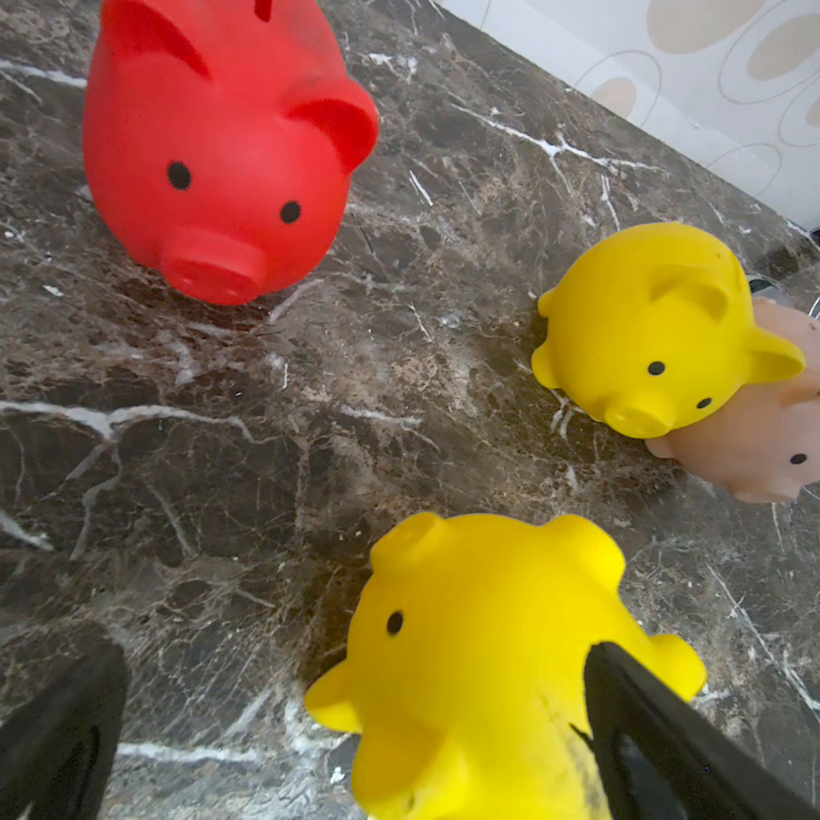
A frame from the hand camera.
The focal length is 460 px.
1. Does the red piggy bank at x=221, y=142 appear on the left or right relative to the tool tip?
My answer: left.
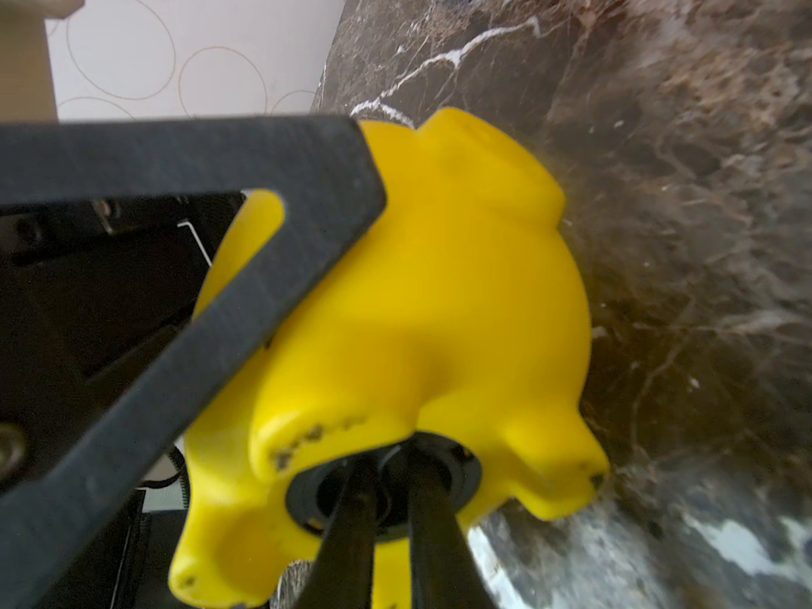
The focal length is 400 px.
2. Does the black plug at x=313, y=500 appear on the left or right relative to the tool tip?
My answer: left.
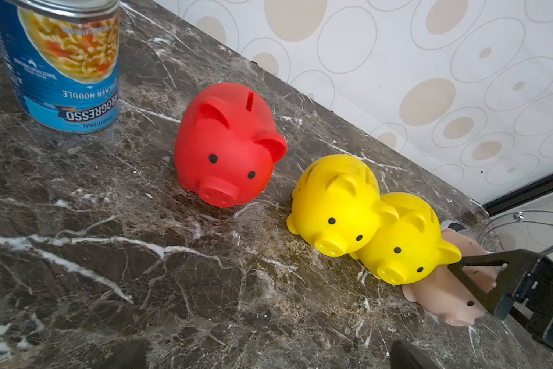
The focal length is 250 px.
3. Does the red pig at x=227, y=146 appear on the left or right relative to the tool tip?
My answer: left.
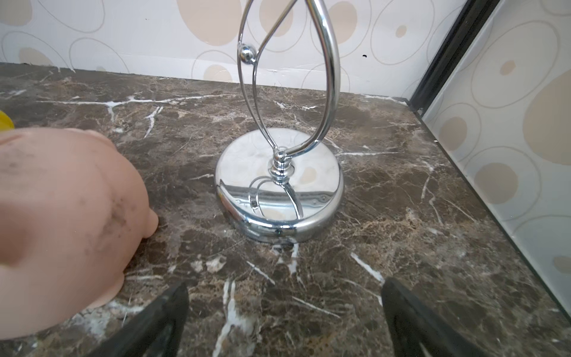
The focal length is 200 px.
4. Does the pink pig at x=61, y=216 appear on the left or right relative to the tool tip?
My answer: left.
